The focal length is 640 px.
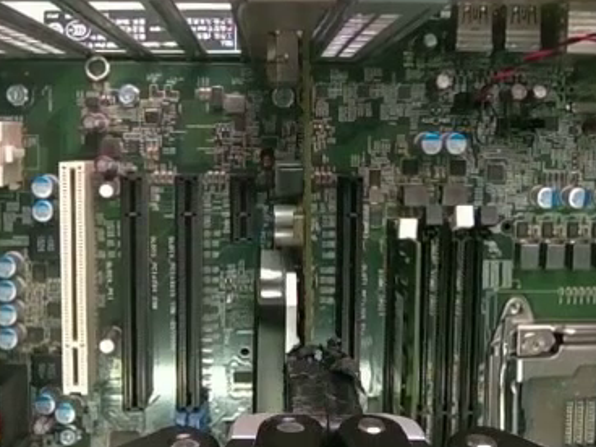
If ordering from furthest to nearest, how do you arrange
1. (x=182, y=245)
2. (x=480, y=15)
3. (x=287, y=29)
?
(x=182, y=245), (x=480, y=15), (x=287, y=29)

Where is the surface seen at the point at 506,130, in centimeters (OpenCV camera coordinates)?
(8.1, -3.6, 24.7)

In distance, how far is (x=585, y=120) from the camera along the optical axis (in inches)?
9.79

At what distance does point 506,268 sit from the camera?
254 millimetres

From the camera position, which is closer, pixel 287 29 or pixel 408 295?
pixel 287 29

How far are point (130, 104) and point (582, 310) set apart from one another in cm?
19.5

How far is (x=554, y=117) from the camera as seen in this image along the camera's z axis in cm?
24.7

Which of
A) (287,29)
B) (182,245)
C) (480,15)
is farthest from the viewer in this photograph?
(182,245)

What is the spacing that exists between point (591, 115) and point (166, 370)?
0.194 meters

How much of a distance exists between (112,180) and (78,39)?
5.8cm

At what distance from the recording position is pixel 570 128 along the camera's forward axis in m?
0.249

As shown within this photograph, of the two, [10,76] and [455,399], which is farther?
[455,399]

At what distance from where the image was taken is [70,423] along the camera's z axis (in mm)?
252

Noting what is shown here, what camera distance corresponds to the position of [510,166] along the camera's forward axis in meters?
0.249

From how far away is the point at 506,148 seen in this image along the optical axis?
0.248 m

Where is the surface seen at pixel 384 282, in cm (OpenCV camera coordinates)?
(3.4, 2.3, 25.0)

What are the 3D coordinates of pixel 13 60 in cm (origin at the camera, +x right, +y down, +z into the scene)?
(-10.7, -6.1, 23.4)

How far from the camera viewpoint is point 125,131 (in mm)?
240

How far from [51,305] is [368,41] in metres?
0.155

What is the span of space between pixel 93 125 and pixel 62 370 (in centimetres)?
9.5

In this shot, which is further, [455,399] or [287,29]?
[455,399]

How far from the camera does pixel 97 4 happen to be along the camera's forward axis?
0.144 metres

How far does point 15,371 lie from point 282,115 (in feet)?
0.455
